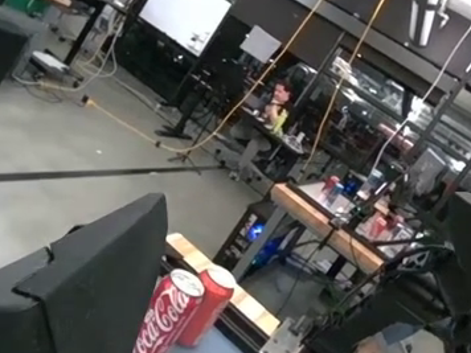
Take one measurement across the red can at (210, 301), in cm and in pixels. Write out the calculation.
Actual size: about 12.4 cm
Edges: (196, 344), (221, 269)
Size in the image = sqrt((221 - 196)^2 + (344 - 269)^2) = 79 px
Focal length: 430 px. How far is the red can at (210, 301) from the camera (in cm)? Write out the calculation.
Distance from the camera = focal length * actual size / size in the image = 430 * 12.4 / 79 = 67.5 cm
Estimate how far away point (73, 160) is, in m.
3.091
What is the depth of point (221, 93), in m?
4.846
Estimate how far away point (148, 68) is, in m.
5.489
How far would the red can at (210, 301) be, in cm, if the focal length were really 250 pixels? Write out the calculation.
Distance from the camera = focal length * actual size / size in the image = 250 * 12.4 / 79 = 39.2 cm
